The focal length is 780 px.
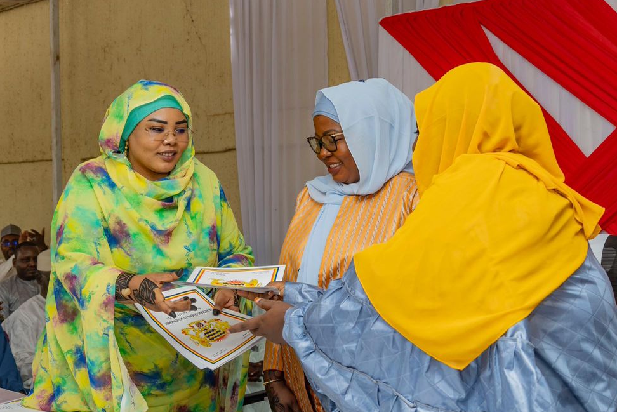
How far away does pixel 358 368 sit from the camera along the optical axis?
65.0 inches

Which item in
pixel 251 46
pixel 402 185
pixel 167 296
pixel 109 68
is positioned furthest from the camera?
pixel 109 68

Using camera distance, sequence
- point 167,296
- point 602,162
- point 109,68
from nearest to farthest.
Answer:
point 167,296
point 602,162
point 109,68

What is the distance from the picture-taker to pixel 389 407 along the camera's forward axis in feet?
5.22

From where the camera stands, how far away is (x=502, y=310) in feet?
4.82

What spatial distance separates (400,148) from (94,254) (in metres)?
0.96

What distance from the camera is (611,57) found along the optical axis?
3.48 m

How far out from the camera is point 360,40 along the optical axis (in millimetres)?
5004

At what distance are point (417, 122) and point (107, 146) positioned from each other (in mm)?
1000

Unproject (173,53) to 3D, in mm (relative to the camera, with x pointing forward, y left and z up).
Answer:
(6539, 1131, 1279)

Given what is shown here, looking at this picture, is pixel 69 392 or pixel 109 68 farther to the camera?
pixel 109 68

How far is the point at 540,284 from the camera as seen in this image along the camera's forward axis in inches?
59.5

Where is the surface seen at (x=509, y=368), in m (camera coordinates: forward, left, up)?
(1.47, -0.38, -0.31)

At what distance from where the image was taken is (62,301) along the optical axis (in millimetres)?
2177

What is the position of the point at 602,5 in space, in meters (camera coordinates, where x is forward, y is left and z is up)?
(3.52, -1.35, 0.92)

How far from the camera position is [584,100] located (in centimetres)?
355

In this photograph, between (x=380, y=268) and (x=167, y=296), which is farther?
(x=167, y=296)

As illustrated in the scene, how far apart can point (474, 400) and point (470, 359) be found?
110mm

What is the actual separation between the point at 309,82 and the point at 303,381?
10.9 feet

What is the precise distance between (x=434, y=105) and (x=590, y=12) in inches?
86.7

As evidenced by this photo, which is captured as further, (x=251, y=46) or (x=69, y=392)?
(x=251, y=46)

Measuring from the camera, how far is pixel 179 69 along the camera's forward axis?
651 centimetres

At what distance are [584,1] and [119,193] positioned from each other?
2.44 metres
